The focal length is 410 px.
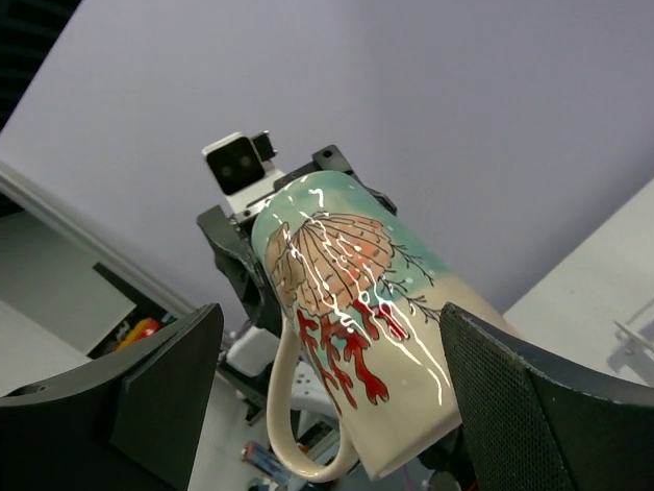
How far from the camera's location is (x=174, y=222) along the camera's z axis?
0.788m

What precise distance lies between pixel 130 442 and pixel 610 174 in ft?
2.882

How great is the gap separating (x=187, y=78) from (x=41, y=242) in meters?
3.446

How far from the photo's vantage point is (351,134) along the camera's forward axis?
2.382 feet

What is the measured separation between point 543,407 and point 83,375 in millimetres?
92

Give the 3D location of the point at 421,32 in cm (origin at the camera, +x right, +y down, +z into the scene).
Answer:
(15.5, -34.9, 67.0)

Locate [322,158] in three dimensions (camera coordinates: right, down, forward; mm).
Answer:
(-4, -67, 320)

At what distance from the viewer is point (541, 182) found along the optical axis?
745 millimetres

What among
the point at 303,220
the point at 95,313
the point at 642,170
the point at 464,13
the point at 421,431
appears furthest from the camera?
the point at 95,313

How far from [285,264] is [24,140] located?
78.0 centimetres

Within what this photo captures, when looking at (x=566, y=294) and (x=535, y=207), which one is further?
(x=535, y=207)

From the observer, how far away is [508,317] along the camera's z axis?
764 mm

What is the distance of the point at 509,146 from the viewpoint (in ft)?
2.379

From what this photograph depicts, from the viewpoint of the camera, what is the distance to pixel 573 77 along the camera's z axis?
68.5 centimetres

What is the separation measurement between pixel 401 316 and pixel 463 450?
48.9 centimetres

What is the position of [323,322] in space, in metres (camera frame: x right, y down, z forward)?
(-0.002, 0.033, 0.177)

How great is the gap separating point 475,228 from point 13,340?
313.1 cm

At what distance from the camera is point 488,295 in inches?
32.29

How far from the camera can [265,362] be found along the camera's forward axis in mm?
578

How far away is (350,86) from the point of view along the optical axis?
70.0 centimetres

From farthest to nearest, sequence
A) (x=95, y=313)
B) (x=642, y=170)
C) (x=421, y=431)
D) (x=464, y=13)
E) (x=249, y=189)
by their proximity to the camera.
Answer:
(x=95, y=313), (x=642, y=170), (x=464, y=13), (x=249, y=189), (x=421, y=431)

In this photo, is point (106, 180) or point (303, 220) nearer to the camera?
point (303, 220)
